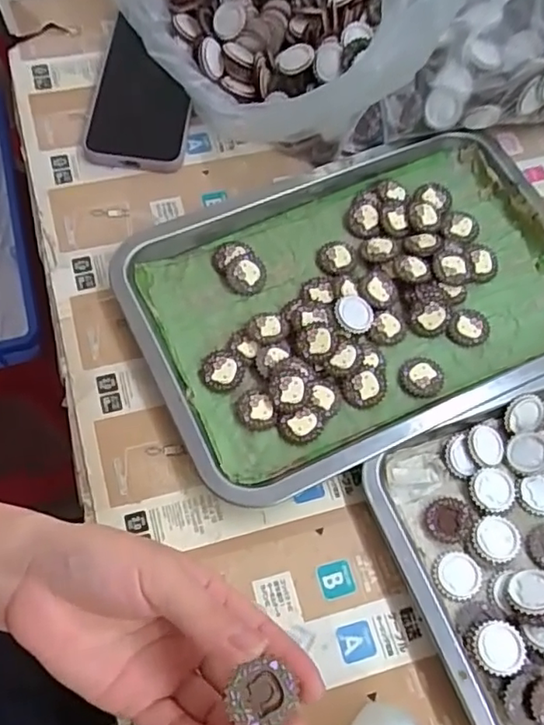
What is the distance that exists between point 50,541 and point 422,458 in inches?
9.09

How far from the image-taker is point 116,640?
0.792 feet

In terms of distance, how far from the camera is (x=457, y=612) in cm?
33.4

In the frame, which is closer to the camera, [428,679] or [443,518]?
[428,679]

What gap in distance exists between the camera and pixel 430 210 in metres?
0.459

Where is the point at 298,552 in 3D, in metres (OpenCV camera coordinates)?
(0.016, 0.115, 0.352)

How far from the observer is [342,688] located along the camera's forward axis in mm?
318

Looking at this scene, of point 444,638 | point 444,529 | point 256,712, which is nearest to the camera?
point 256,712

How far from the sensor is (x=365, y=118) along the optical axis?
1.531 feet

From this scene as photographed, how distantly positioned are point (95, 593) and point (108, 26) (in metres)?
0.502

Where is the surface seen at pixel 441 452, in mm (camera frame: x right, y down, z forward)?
(108, 58, 378)

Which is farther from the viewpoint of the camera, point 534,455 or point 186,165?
point 186,165

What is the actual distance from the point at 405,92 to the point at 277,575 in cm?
35.9

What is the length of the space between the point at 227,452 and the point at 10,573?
159 millimetres

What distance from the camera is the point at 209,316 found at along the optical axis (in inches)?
16.59

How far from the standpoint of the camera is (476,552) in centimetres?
34.8

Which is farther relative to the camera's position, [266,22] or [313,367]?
[266,22]

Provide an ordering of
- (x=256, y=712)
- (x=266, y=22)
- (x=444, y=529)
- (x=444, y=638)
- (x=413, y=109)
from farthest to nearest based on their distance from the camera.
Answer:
1. (x=266, y=22)
2. (x=413, y=109)
3. (x=444, y=529)
4. (x=444, y=638)
5. (x=256, y=712)

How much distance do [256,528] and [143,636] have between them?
0.119 meters

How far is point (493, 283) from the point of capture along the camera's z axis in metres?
0.439

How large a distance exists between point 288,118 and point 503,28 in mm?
175

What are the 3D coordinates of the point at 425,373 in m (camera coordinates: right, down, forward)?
(0.103, 0.008, 0.401)

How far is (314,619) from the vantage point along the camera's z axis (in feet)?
1.099
